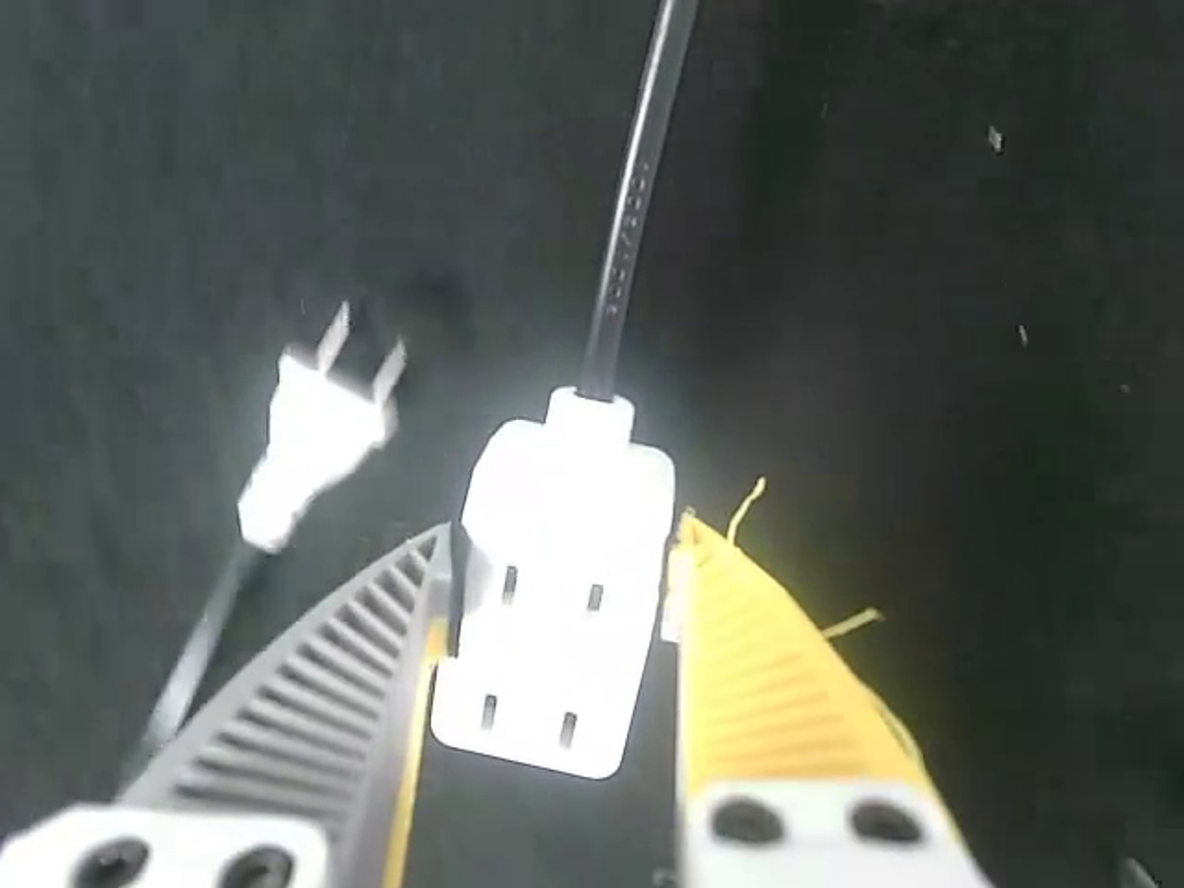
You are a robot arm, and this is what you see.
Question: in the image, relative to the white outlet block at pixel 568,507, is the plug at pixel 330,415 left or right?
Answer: left

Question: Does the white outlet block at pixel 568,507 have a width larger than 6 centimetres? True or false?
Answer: False

